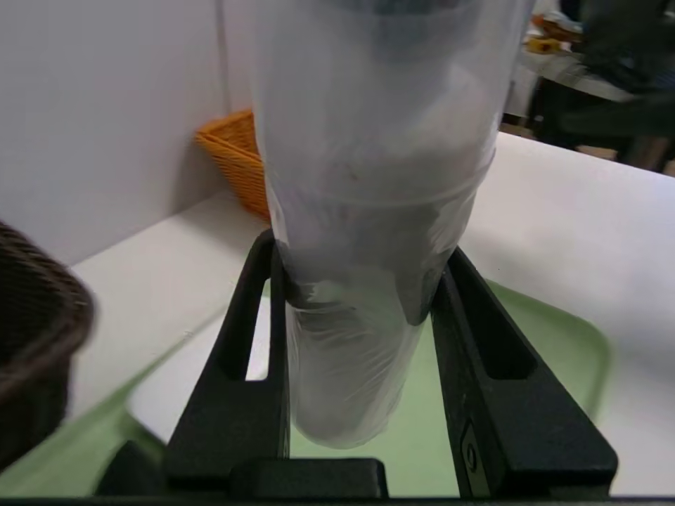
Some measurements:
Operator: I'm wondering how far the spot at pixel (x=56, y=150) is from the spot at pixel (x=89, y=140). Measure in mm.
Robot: 30
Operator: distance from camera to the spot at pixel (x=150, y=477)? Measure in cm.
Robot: 22
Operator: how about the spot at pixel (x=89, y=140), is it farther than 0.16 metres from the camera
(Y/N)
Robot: Y.
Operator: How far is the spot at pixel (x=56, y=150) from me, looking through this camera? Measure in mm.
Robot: 366
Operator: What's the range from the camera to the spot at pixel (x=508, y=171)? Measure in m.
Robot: 0.62
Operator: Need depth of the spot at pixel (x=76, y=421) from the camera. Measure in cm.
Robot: 27
